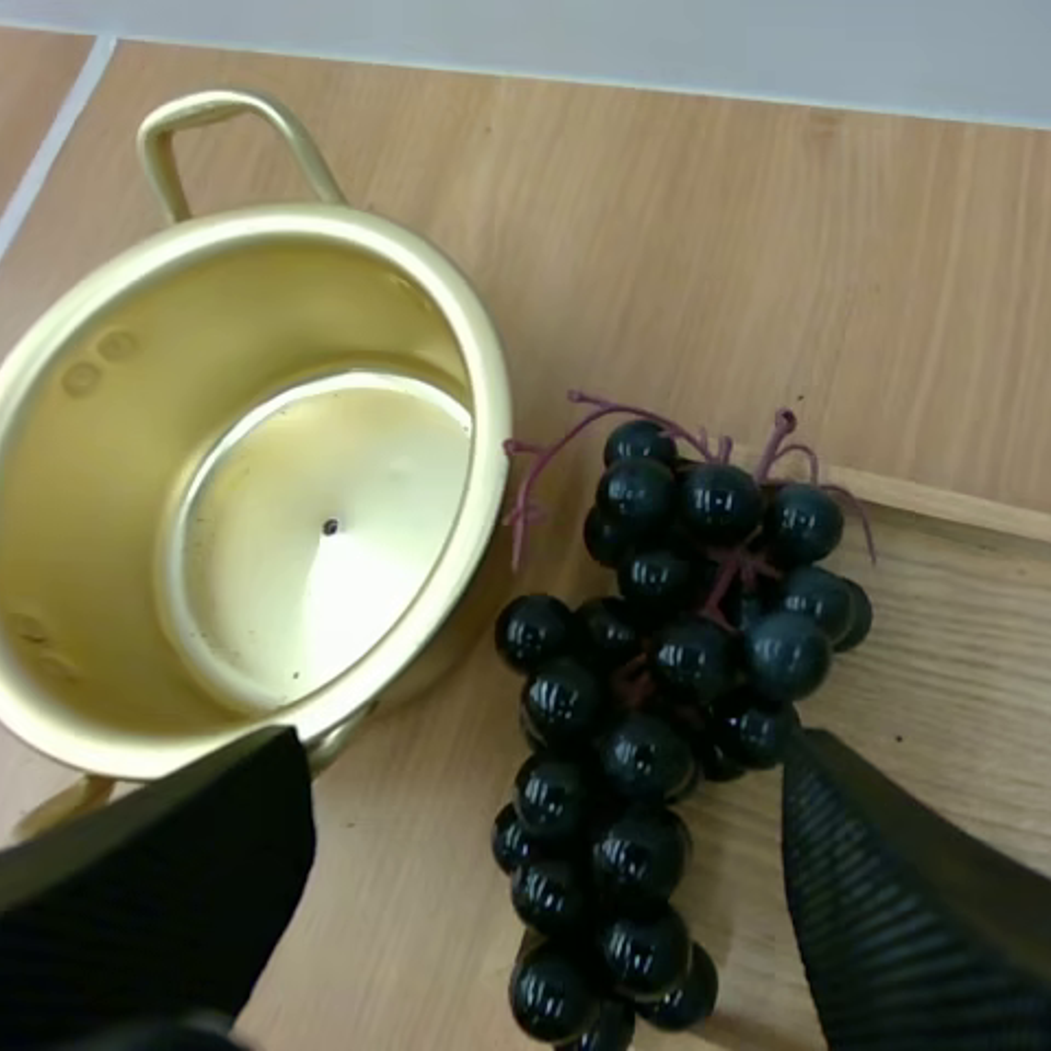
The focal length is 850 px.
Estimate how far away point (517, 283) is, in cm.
31.0
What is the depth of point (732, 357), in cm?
28.5
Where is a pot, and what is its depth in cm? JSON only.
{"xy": [224, 498], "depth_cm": 30.0}
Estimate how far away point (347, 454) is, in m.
0.297
